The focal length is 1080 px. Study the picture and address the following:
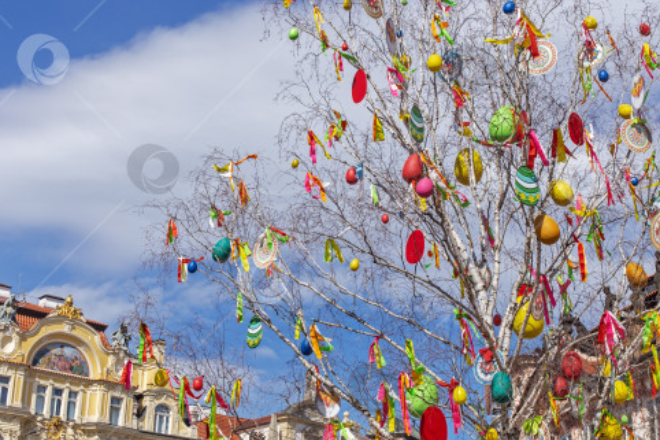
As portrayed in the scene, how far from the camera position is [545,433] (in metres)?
14.7

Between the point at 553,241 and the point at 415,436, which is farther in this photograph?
the point at 415,436

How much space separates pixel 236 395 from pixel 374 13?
601 centimetres

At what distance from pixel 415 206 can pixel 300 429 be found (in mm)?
35501

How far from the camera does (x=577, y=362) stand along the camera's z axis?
47.5 feet

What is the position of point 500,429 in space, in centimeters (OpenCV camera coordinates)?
(210, 257, 1329)

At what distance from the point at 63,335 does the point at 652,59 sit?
34.0m

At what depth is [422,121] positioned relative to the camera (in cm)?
1447

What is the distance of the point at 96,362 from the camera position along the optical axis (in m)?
45.0

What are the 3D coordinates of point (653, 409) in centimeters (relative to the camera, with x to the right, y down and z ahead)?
(764, 445, 2546)

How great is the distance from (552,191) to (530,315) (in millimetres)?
1566

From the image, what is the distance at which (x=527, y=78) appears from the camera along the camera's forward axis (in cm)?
1415

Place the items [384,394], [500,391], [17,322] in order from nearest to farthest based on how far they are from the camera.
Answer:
[500,391]
[384,394]
[17,322]

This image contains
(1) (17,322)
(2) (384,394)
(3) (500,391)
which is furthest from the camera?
(1) (17,322)

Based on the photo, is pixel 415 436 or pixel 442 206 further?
pixel 415 436

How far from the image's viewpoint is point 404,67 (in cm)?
1487

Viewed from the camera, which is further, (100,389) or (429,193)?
(100,389)

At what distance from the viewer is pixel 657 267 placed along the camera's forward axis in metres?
25.8

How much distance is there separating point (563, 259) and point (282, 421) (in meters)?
35.7

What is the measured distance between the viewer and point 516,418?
13.4 m

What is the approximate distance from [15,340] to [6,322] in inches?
32.4

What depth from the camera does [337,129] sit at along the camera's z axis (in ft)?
50.1

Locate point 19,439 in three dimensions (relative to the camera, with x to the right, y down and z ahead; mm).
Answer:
(-11820, 8344, 41425)
